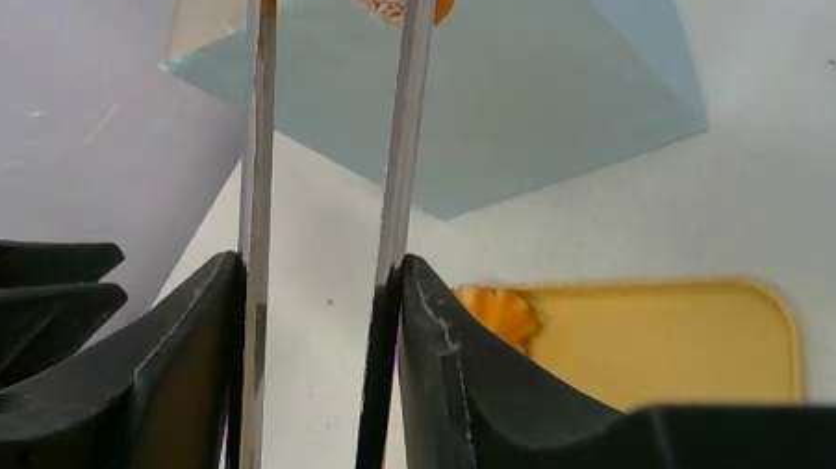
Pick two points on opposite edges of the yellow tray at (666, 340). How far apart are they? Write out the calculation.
Actual size ≈ 16.0 cm
Opposite edges: (529, 349), (798, 338)
Size in pixels = sqrt((798 - 529)^2 + (349 - 338)^2) = 269 px
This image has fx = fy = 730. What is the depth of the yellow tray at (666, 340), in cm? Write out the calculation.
Distance from the camera = focal length * actual size / size in pixels = 730 * 16.0 / 269 = 43.4 cm
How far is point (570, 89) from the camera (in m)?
0.425
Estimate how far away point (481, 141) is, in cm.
47.9
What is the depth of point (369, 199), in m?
0.658
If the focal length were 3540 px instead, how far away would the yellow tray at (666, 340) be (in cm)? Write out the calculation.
Distance from the camera = focal length * actual size / size in pixels = 3540 * 16.0 / 269 = 210.6 cm
